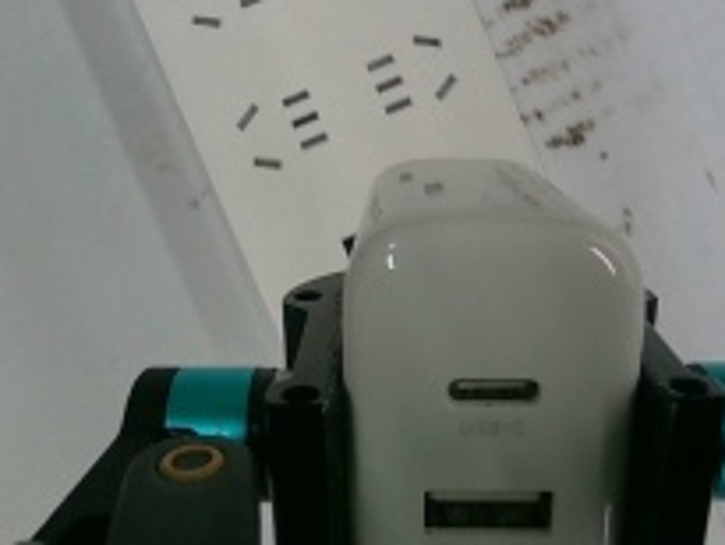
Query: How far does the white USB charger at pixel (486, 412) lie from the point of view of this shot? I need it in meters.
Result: Close to 0.080 meters.
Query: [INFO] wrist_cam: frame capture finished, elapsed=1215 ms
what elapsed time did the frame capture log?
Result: 1215 ms
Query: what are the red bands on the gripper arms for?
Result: Not red, they're teal; purpose isn't clear.
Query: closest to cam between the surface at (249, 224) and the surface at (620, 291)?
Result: I'd say the surface at (620, 291).
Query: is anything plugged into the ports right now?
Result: No, both visible ports are empty.
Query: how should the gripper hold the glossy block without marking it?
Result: Grip the sides gently, don't scrape it.
